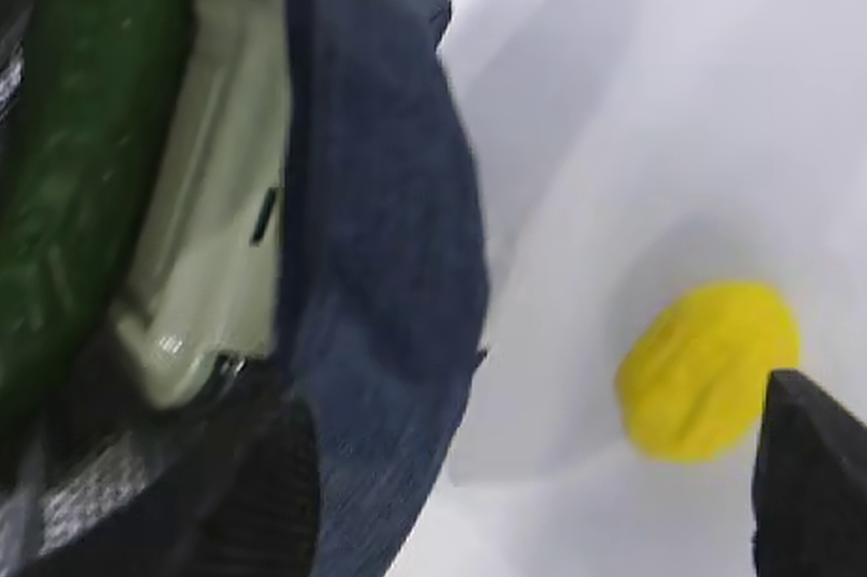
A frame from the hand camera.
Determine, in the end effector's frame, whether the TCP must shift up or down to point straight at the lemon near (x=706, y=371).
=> Down.
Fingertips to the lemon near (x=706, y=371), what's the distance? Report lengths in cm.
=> 22.3 cm.
